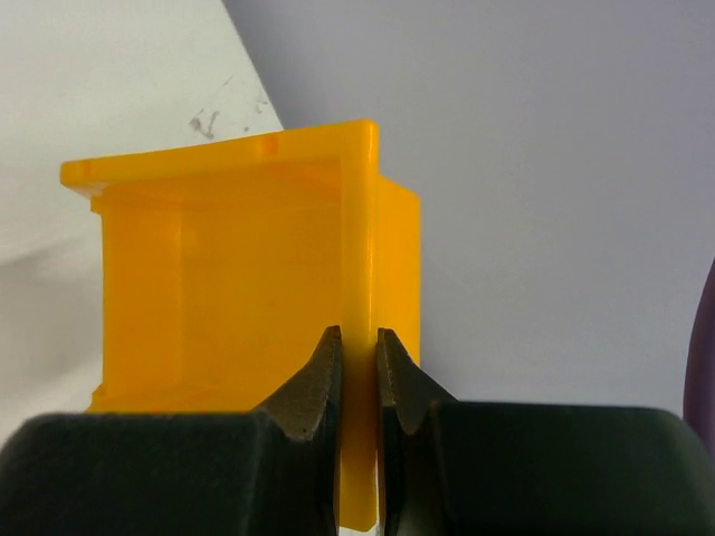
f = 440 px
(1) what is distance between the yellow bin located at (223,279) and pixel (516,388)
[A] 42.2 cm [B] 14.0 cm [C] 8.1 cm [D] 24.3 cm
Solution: [A] 42.2 cm
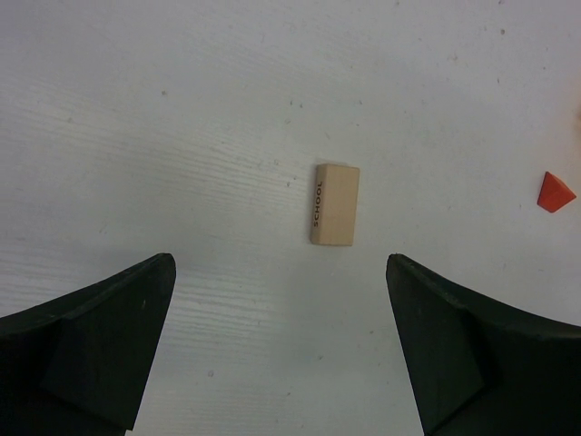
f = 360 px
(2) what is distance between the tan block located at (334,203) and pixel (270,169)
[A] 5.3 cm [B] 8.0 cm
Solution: [A] 5.3 cm
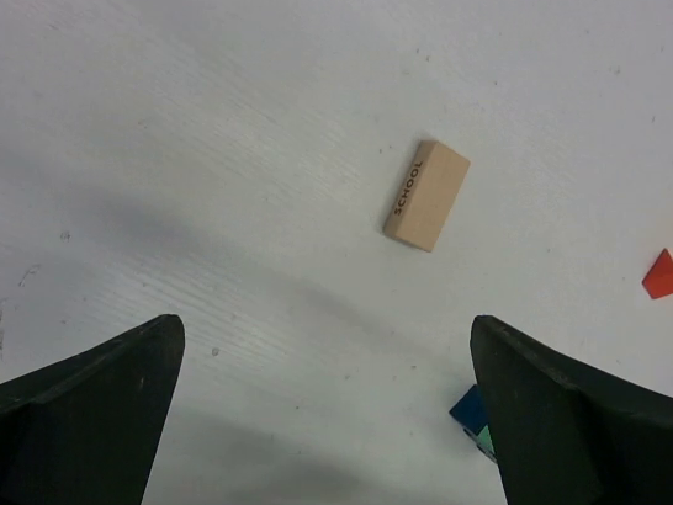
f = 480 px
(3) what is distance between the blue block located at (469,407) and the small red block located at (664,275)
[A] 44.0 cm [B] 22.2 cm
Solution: [B] 22.2 cm
